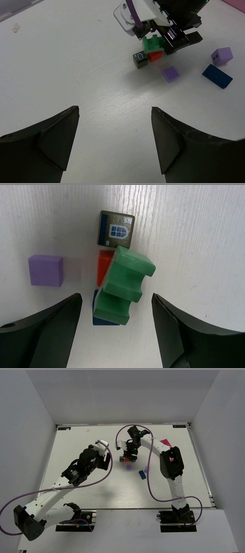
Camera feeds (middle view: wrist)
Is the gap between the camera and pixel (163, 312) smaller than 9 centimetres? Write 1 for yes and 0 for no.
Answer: 0
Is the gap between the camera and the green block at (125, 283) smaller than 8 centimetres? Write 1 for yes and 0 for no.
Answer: 0
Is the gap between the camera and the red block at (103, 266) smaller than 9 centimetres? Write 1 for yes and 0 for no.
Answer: 0
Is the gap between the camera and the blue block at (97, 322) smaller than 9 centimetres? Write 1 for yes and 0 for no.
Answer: 0
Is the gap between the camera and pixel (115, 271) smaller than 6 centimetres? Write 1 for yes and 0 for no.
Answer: 0
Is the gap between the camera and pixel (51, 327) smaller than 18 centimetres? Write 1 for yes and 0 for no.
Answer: 1
